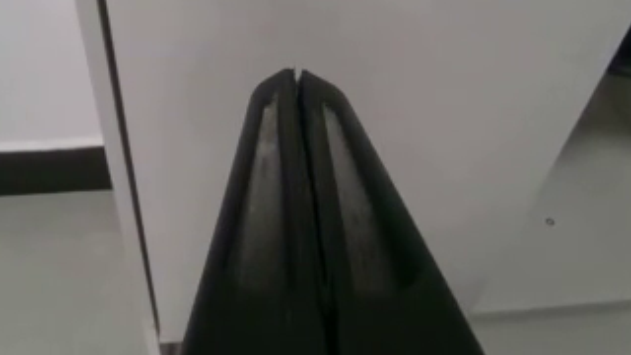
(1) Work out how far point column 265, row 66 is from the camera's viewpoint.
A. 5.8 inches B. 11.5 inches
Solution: B
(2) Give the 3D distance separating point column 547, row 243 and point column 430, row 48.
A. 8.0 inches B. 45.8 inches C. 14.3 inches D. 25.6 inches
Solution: C
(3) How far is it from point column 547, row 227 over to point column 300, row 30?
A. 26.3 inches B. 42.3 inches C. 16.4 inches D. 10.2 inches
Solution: C
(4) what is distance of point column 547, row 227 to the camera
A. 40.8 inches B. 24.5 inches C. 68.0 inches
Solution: B
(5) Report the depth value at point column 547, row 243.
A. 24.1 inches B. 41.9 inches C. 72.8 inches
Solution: A
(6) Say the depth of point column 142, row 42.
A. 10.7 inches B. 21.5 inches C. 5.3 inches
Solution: A
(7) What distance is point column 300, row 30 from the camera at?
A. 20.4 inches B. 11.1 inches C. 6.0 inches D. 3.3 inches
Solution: B
